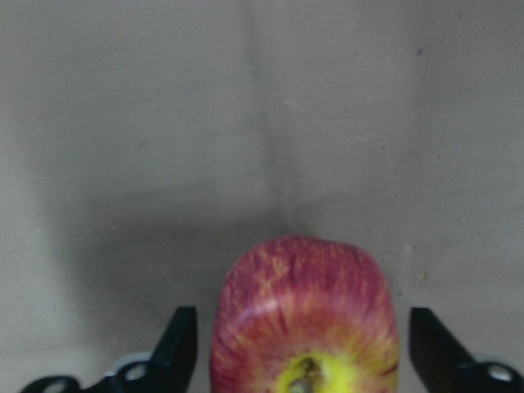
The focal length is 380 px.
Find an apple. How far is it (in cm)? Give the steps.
Position in the image: (306, 325)
Opposite edges: (216, 314), (394, 314)
Apparent span = 394 − 216 = 178 px
Physical span ≈ 5.1 cm
Distance from the camera = focal length × physical span ÷ apparent span = 380 × 5.1 ÷ 178 = 10.9 cm
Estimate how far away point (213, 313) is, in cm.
16.7
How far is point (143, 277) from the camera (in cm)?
16.4
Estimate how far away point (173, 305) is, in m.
0.17
